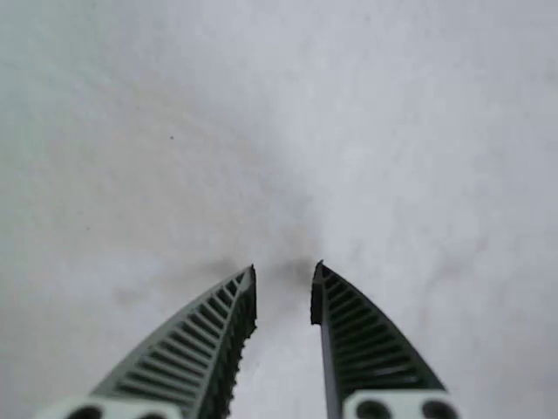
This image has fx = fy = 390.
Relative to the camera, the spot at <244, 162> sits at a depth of 12.4 centimeters.
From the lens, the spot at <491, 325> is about 13.2 centimeters away.
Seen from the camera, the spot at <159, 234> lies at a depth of 12.7 centimeters.
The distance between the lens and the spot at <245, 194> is 12.6 centimeters.
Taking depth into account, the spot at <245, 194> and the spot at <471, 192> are 7.2 centimeters apart.
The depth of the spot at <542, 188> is 12.6 centimeters.
